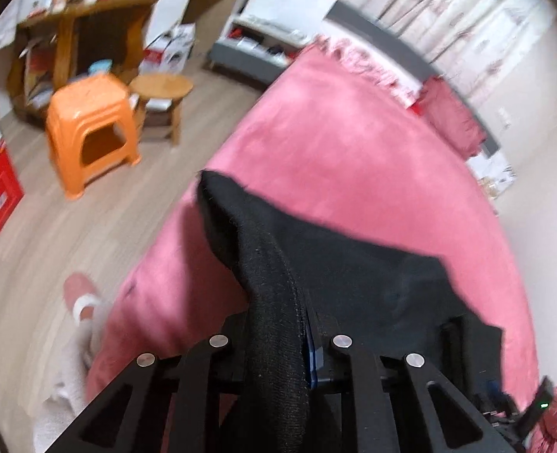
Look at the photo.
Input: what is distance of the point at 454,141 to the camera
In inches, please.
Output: 55.4
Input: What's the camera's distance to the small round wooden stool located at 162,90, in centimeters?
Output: 67.8
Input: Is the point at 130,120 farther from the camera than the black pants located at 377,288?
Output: Yes.
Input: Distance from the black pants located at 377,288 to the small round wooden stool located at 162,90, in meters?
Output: 0.879
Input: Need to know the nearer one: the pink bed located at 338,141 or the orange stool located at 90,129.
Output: pink bed
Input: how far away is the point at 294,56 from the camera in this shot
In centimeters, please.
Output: 132.9
